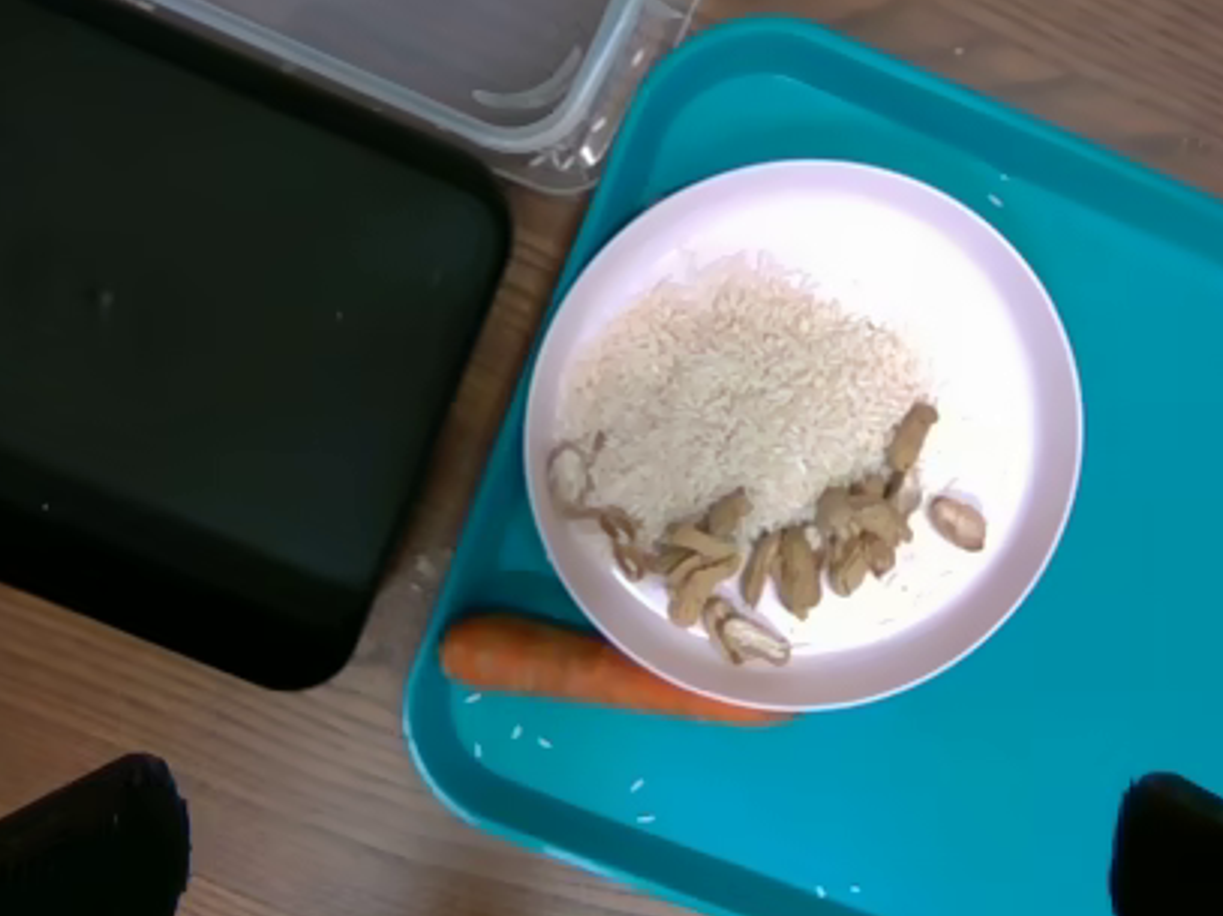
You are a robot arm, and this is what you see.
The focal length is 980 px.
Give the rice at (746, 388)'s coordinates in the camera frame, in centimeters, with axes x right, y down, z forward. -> [3.2, -2.7, 33.4]
